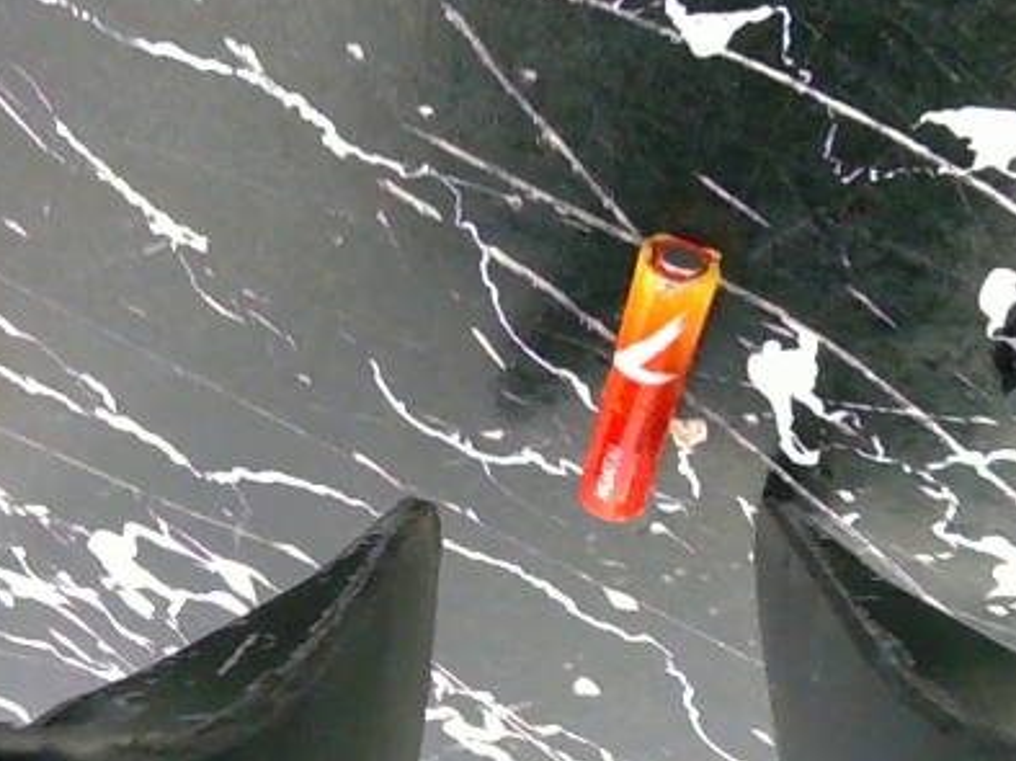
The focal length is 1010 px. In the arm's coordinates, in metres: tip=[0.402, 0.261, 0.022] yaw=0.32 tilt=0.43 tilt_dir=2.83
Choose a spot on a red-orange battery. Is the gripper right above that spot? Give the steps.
Red-orange battery: pixel (674, 282)
Going straight down, the gripper lands at: (603, 530)
Gap right in the image: about 0.009 m
Gap up in the image: about 0.042 m
Image right, in the arm's axes = (cos(yaw), sin(yaw)) = (cos(0.32), sin(0.32)) = (0.949, 0.315)
Image up, in the arm's axes = (-sin(yaw), cos(yaw)) = (-0.315, 0.949)
Move = gap right * image right + gap up * image up = 0.009 * (0.949, 0.315) + 0.042 * (-0.315, 0.949) = (-0.005, 0.043) m
Goal = tip + move = (0.402, 0.261) + (-0.005, 0.043) = (0.397, 0.304) m
Length of the move = sqrt((-0.005)^2 + 0.043^2) = 0.043 m
Lined up (within 0.02 m)? 0.043 >= 0.02, so no
